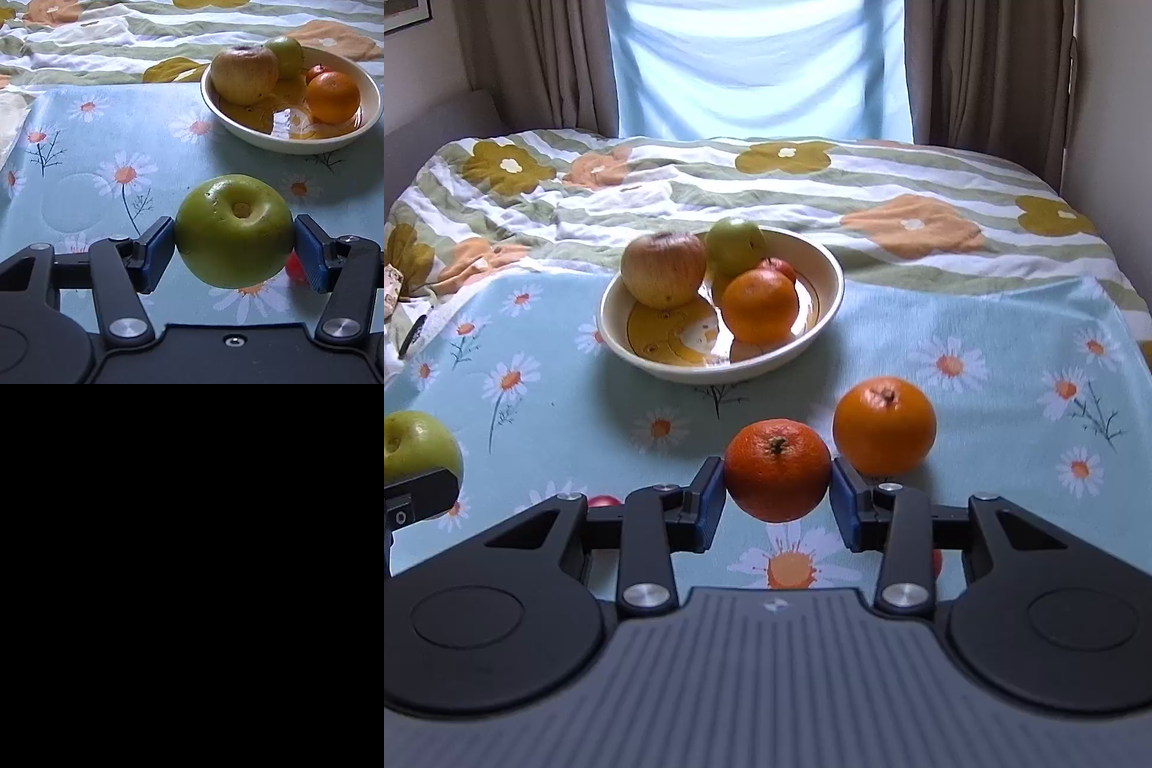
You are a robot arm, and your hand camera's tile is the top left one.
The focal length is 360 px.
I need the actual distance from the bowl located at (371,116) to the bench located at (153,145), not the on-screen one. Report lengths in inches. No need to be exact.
About 9 inches
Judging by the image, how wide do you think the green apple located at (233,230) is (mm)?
About 47 millimetres
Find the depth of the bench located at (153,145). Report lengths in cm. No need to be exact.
About 36 centimetres
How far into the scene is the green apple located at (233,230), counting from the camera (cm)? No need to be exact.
About 13 centimetres
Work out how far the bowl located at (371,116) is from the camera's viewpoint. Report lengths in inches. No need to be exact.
About 14 inches
